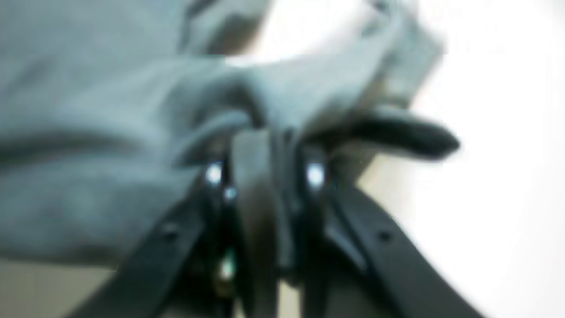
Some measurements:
Which sits closer to the camera, the surface at (x=542, y=37) or the surface at (x=438, y=207), in this frame?
A: the surface at (x=438, y=207)
B: the surface at (x=542, y=37)
A: the surface at (x=438, y=207)
Give the depth of the surface at (x=494, y=180) relative to the camera.
A: 13.2 inches
B: 9.3 inches
A: 13.2 inches
Find the depth of the surface at (x=510, y=166).
A: 13.5 inches
B: 24.8 inches
A: 13.5 inches
